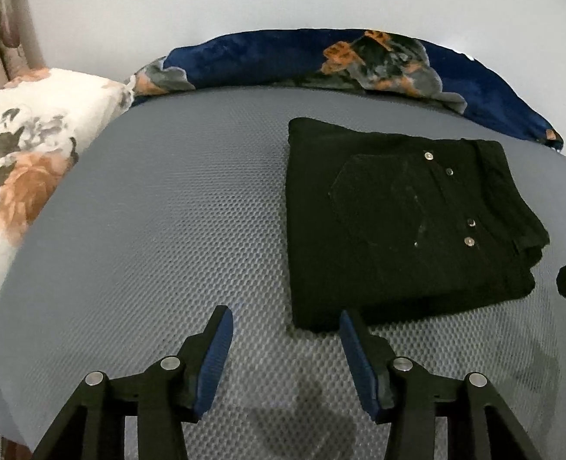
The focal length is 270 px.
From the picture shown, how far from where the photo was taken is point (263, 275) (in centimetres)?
22.0

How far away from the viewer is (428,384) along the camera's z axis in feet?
0.20

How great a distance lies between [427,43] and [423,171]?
0.34 m

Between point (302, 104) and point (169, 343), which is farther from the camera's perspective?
point (302, 104)

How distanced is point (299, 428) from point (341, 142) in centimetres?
26.3

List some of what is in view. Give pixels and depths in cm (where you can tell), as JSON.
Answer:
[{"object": "white floral pillow", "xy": [2, 192]}, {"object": "grey textured mattress", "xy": [180, 218], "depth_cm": 26.2}, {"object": "blue floral blanket", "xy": [327, 62], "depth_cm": 39.4}]

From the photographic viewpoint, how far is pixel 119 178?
0.31m

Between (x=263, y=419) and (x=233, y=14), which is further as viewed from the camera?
(x=233, y=14)

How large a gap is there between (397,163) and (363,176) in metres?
0.04

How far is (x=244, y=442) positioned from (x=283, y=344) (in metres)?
0.08

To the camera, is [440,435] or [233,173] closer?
[440,435]

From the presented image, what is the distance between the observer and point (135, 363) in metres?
0.17

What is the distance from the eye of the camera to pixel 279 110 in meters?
0.39

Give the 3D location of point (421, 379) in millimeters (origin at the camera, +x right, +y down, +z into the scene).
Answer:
(43, 45, 65)

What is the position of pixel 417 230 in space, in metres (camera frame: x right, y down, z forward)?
(0.116, -0.001, 0.210)

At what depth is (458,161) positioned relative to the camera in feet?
0.79

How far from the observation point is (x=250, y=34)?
1.291 ft

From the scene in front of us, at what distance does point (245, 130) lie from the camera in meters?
0.36
